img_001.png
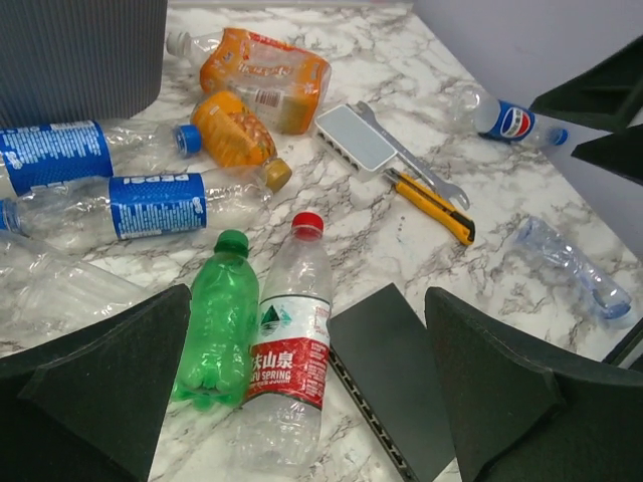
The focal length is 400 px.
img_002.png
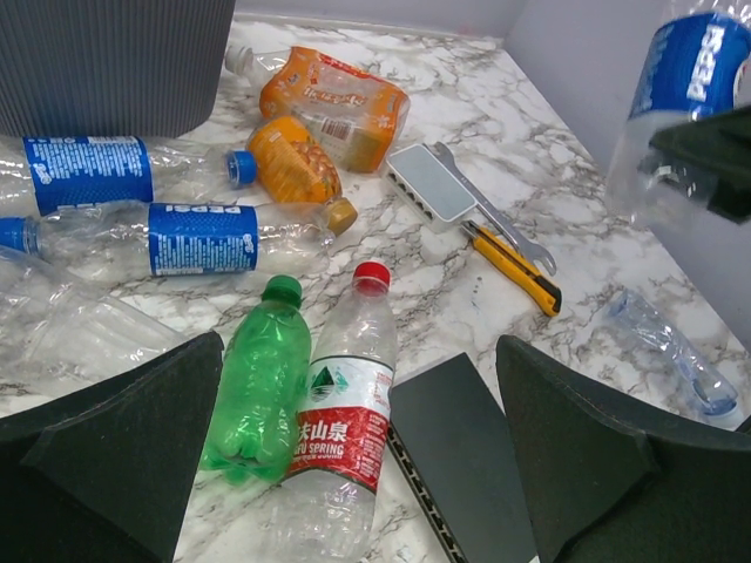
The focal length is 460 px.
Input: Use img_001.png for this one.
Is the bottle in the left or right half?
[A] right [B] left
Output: B
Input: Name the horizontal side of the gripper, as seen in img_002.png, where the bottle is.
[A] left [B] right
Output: A
